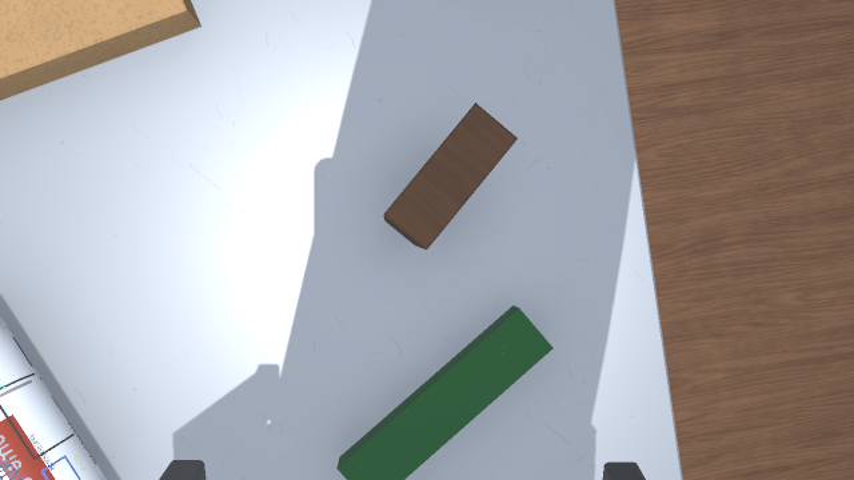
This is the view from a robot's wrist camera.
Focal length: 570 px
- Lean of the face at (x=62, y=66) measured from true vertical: 0 degrees
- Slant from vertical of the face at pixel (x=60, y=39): 90 degrees
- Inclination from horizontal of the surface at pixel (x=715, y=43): 0 degrees
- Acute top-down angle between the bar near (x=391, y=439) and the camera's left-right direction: 41 degrees
